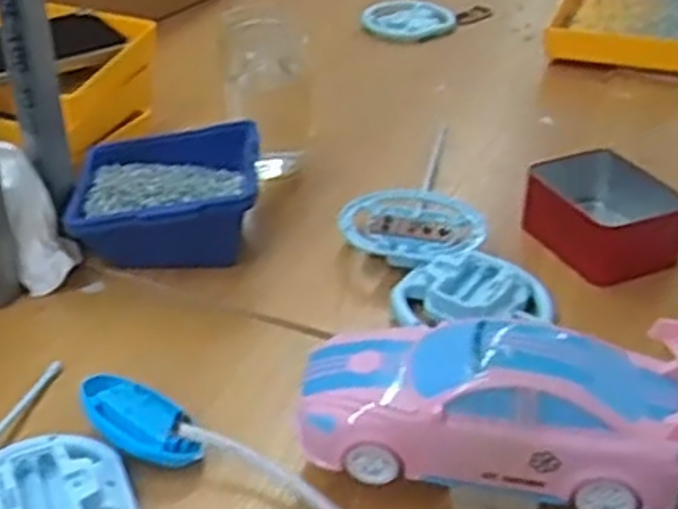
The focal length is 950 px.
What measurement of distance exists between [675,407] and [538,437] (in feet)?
0.22

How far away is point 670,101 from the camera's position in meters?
0.85

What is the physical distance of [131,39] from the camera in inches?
31.46

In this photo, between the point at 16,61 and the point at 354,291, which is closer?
the point at 16,61

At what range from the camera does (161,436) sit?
0.54m

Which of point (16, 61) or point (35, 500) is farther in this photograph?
point (16, 61)

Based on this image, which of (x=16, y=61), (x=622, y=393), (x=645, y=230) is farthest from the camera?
(x=645, y=230)

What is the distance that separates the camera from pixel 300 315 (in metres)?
0.67

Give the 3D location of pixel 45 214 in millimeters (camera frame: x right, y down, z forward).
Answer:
(-209, -28, 661)

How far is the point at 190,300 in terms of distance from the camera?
2.208 ft

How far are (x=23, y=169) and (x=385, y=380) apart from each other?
312 mm

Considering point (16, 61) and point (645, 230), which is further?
point (645, 230)

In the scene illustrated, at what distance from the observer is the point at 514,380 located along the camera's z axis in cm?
47.7

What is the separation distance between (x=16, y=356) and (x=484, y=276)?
1.036 ft

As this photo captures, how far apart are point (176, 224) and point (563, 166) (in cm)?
30.0

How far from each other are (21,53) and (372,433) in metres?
0.34

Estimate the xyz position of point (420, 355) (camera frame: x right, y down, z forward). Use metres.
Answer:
(0.041, 0.052, 0.511)

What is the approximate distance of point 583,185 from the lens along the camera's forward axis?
745 mm

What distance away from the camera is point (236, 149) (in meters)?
0.72

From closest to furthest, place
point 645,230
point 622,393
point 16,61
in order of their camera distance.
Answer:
1. point 622,393
2. point 16,61
3. point 645,230

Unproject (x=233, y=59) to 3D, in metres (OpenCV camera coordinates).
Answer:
(-0.086, -0.159, 0.768)

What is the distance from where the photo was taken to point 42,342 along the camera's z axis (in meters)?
0.63

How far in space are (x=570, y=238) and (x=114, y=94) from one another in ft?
1.23
